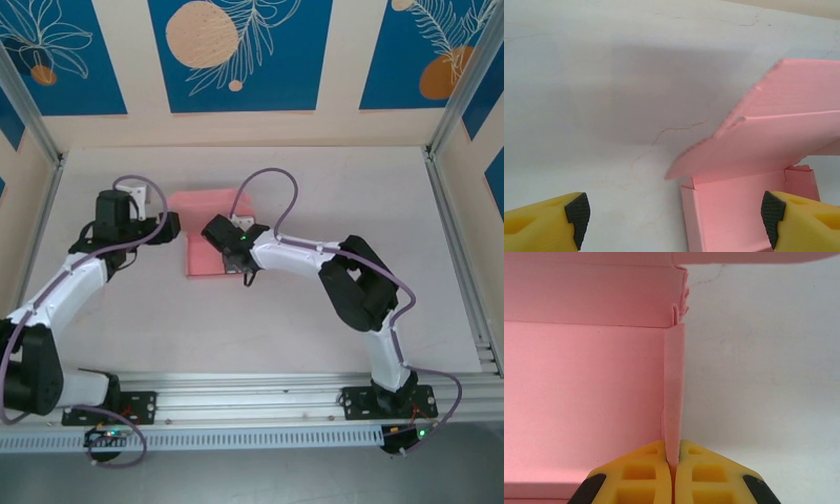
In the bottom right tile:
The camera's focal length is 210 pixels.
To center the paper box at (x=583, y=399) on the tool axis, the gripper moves 5 cm to the left and 1 cm up.
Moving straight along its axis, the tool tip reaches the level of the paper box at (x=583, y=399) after 3 cm.
